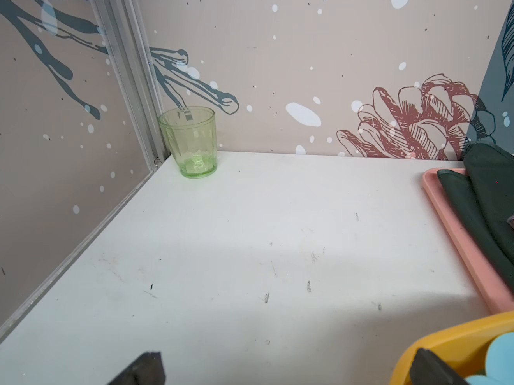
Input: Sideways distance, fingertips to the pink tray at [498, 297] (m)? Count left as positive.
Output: -0.183
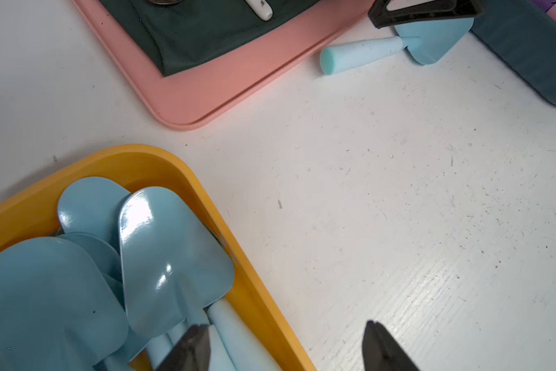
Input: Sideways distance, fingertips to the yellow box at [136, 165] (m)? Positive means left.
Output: 0.105
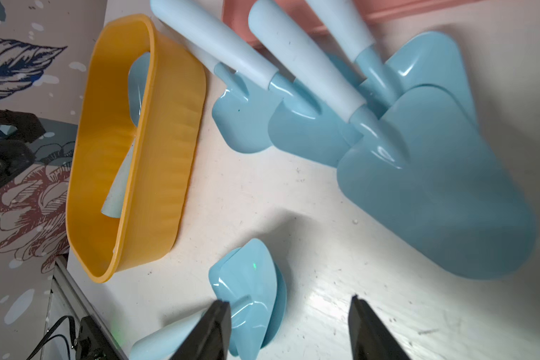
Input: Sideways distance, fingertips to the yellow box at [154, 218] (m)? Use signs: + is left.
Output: 0.132
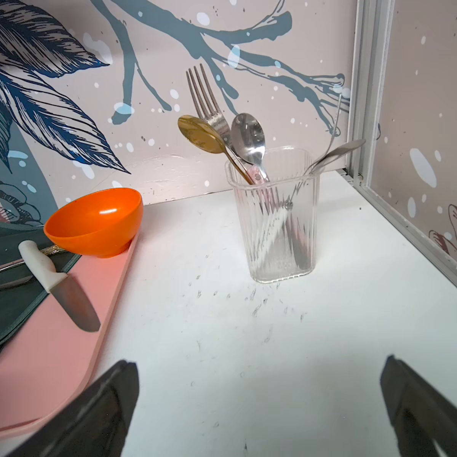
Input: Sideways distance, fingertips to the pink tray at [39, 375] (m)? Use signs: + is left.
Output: 0.189
